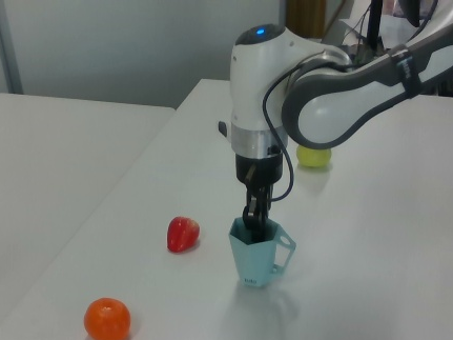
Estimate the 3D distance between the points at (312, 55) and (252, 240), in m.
0.332
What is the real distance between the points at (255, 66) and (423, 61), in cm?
21.7
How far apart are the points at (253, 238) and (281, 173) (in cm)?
13.3
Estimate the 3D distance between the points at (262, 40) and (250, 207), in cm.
26.2
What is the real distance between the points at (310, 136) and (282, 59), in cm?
12.7
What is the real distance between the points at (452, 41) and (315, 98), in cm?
17.0
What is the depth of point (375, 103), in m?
0.815
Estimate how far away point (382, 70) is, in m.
0.794
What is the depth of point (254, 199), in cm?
102.1
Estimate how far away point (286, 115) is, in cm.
85.2
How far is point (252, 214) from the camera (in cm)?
101.3
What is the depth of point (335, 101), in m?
0.812
